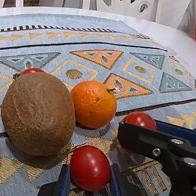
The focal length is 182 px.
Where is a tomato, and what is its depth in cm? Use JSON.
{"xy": [90, 167], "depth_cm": 10.9}
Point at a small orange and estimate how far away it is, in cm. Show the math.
Location: (93, 104)
Opposite edges: (91, 80), (100, 127)
Span in pixels = sqrt((100 - 91)^2 + (127 - 80)^2) = 48 px
True span: about 3.9 cm
Distance = focal length * true span / span in pixels = 182 * 3.9 / 48 = 14.8 cm
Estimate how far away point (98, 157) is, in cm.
11.4
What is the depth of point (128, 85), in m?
0.216
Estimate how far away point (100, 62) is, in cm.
22.8
